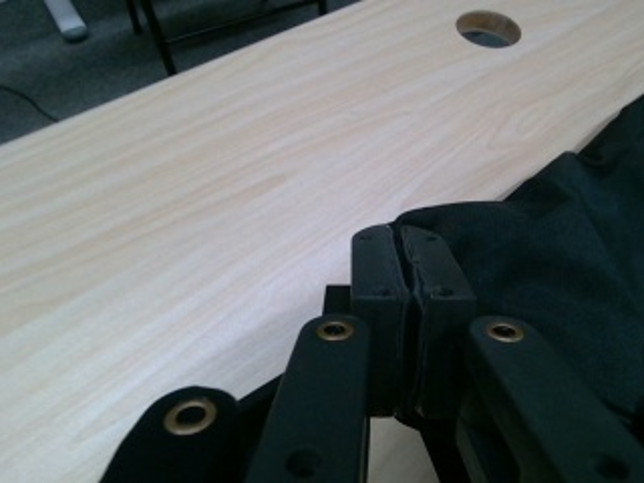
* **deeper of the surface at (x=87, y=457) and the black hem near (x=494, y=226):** the black hem near (x=494, y=226)
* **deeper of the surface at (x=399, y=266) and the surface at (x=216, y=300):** the surface at (x=216, y=300)
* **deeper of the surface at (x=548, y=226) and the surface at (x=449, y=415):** the surface at (x=548, y=226)
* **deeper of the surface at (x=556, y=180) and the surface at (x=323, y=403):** the surface at (x=556, y=180)
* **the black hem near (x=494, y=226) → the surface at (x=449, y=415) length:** 15 cm
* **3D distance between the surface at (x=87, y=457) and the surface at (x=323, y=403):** 16 cm
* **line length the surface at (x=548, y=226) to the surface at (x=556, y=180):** 4 cm
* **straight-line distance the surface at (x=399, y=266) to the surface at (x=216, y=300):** 13 cm
